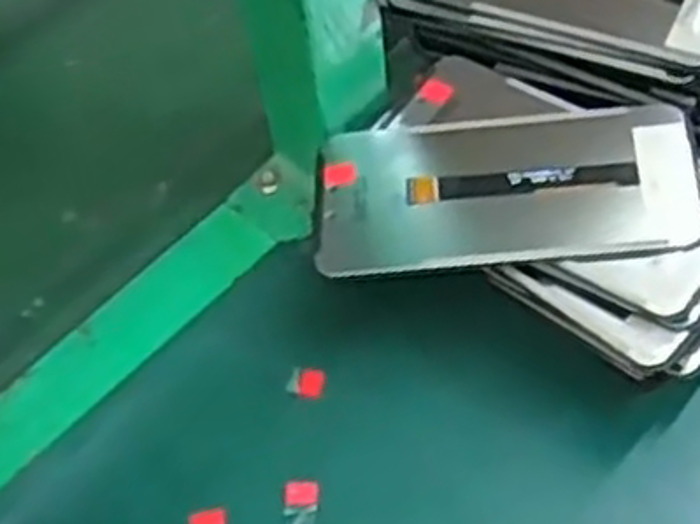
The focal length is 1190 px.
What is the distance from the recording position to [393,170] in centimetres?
50.3

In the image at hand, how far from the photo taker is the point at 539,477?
48.5cm

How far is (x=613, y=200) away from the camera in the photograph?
474 millimetres

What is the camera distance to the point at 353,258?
487 millimetres

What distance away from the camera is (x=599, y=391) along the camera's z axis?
499 millimetres

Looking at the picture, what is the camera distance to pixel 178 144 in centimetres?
61.2

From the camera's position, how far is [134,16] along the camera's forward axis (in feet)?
2.122

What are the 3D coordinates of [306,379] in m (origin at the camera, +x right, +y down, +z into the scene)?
(-0.017, 0.050, 0.520)

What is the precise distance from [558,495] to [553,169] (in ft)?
0.436

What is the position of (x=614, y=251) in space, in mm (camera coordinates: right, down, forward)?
(106, -4, 467)

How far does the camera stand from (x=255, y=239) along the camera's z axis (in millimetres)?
559

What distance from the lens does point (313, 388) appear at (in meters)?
0.517

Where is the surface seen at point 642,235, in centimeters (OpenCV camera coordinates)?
(11.7, -1.0, 46.4)
